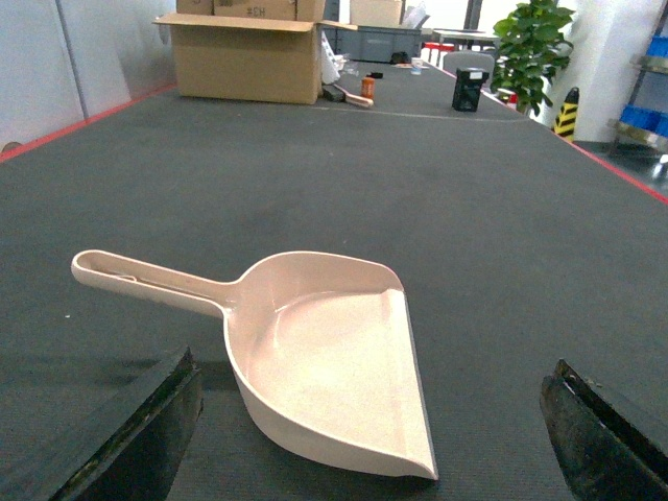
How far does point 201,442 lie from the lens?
30.3 cm

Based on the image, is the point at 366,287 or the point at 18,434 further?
the point at 366,287

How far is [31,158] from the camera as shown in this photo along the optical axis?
0.861 m

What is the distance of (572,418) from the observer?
0.090 metres

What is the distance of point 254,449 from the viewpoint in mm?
301

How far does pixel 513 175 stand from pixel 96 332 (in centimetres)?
80.6

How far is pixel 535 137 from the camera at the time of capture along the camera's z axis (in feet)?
3.902

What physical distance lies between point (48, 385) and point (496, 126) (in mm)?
1290

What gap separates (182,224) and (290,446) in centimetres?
42.4

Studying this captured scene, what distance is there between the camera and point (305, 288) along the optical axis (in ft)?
1.492

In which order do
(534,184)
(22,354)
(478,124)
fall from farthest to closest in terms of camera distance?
1. (478,124)
2. (534,184)
3. (22,354)

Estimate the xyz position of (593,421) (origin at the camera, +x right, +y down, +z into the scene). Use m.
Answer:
(0.050, 0.032, 0.083)

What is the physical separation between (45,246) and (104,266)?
0.246m

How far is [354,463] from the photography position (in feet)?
0.886

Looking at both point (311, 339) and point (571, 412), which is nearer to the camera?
point (571, 412)

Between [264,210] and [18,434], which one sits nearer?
[18,434]

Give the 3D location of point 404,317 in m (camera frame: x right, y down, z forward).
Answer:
(0.061, 0.059, 0.433)

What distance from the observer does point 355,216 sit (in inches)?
26.25

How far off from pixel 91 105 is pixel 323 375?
3.703 ft

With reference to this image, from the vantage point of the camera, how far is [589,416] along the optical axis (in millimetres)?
85

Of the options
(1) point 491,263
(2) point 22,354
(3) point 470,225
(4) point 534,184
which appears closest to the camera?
(2) point 22,354

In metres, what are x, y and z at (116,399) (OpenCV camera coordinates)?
(-0.044, 0.027, 0.080)

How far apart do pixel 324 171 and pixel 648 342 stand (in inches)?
24.23
